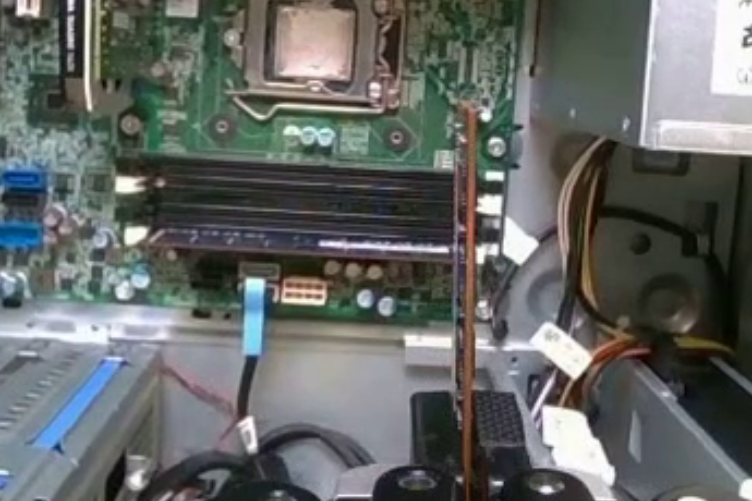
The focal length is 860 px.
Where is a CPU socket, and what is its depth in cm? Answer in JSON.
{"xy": [306, 42], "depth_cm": 36.3}
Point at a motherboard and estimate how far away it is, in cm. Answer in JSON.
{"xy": [184, 123], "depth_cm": 36.9}
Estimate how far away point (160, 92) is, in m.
0.368
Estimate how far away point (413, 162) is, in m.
0.375
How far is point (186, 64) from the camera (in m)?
0.367
